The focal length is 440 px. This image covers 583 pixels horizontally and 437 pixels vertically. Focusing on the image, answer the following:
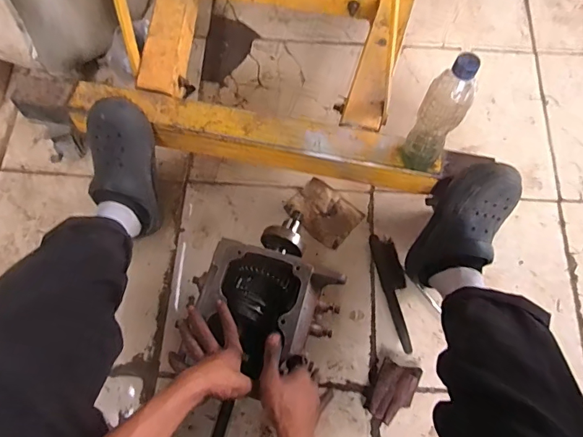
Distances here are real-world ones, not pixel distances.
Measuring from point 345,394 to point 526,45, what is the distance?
94.9 centimetres

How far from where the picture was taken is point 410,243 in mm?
870

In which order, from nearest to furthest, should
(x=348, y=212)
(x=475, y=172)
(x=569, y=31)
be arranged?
(x=475, y=172), (x=348, y=212), (x=569, y=31)

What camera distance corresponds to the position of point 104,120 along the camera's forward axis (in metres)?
0.73

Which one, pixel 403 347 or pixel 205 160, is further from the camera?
pixel 205 160

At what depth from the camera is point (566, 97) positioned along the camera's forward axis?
3.465 feet

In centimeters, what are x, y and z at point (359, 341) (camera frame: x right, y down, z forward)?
(13.1, 23.7, 82.9)

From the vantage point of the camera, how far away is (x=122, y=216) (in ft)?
2.51

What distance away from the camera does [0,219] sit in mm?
890

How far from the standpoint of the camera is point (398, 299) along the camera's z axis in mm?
855

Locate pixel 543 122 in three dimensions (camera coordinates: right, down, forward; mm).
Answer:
(573, -218, 1026)

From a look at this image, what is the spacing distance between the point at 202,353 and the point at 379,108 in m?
0.54

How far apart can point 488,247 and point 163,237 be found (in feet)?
2.03

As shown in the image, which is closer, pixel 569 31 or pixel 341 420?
pixel 341 420

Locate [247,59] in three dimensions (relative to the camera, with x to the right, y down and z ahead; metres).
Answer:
(-0.106, -0.381, 1.079)

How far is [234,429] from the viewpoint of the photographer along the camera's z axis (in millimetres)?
758

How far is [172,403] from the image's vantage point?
0.45 m

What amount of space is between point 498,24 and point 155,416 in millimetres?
1189

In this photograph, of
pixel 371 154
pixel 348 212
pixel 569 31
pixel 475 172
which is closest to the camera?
pixel 475 172

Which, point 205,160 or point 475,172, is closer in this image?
point 475,172

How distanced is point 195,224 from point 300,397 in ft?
1.60

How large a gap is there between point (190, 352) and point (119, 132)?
0.39 m

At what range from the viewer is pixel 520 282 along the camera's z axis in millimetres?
878
